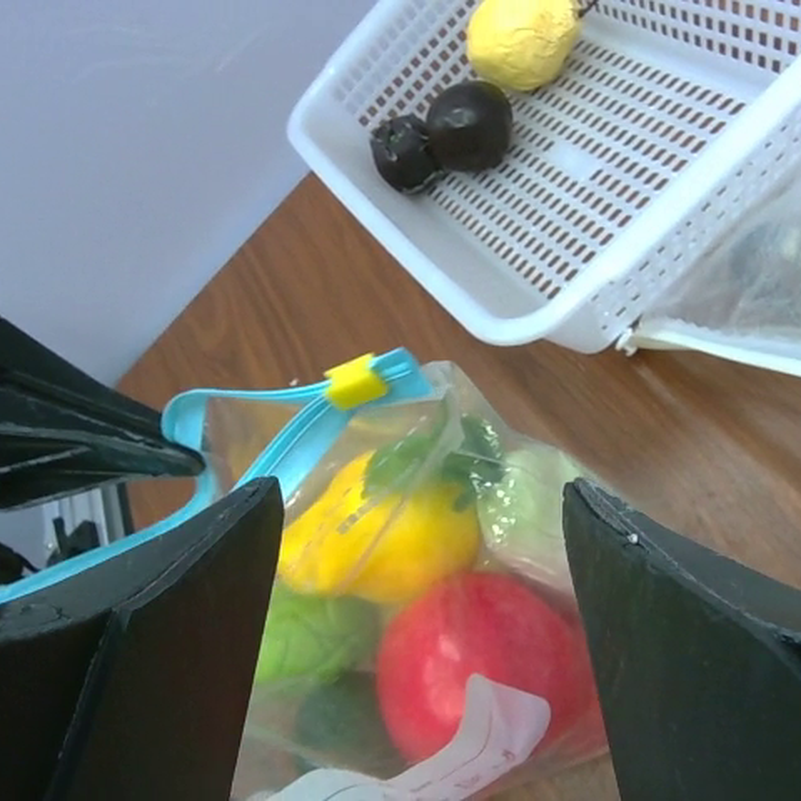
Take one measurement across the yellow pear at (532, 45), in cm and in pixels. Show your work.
Real size ≈ 7.6 cm
Edge pixels: (468, 45), (573, 45)
Apparent size = 573 - 468 = 105 px
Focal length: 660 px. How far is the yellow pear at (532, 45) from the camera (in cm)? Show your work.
Distance = focal length * real size / apparent size = 660 * 7.6 / 105 = 47.8 cm
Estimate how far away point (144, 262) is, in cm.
69.7
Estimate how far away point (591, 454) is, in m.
0.379
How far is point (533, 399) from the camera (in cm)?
41.6
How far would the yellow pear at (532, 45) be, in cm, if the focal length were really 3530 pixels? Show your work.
Distance = focal length * real size / apparent size = 3530 * 7.6 / 105 = 255.5 cm
